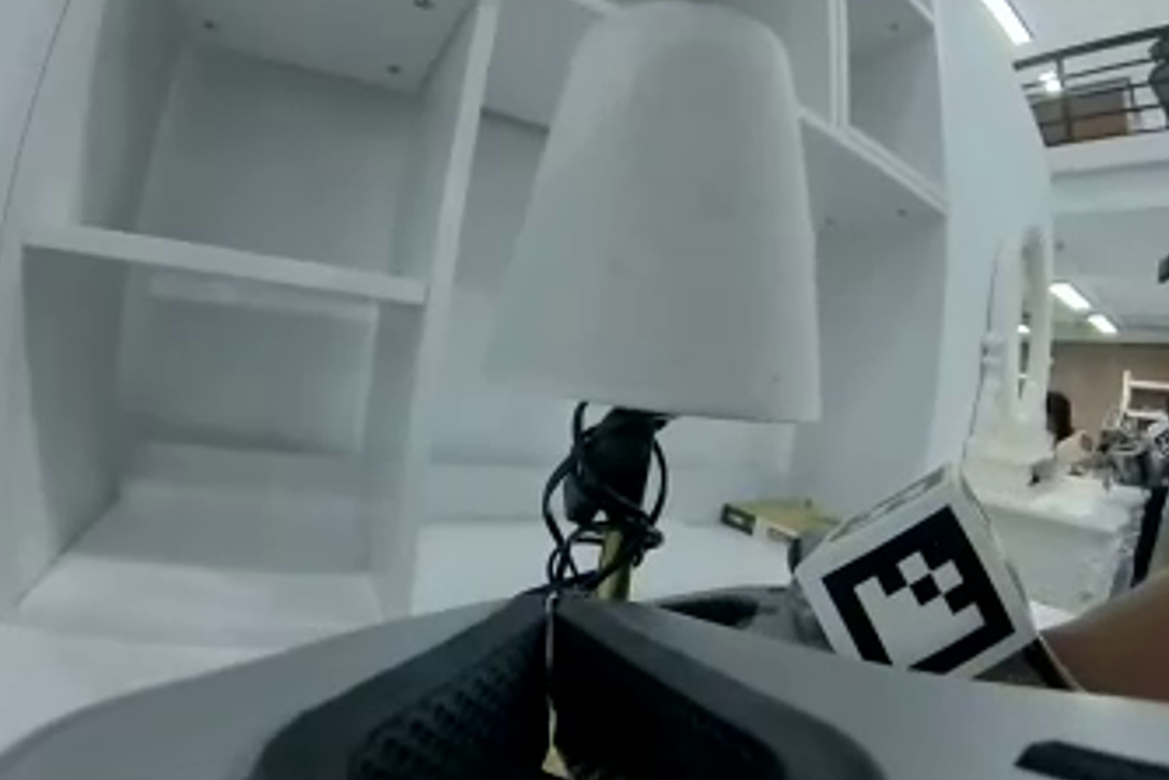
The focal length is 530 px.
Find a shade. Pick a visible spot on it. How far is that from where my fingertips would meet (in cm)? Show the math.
Where the fingertips would meet: at (577, 582), depth ≈ 11.0 cm
Shade: at (666, 225), depth ≈ 17.6 cm
Forward = object depth − fingertip depth = 17.6 − 11.0 = 6.6 cm
Right of the fingertips ≈ 3.5 cm
Down from the fingertips ≈ -9.3 cm
Straight-line distance = √(forward² + right² + down²) = √(6.6² + 3.5² + (-9.3)²) = 11.9 cm
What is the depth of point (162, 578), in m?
0.332
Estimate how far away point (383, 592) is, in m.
0.360
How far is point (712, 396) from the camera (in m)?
0.166
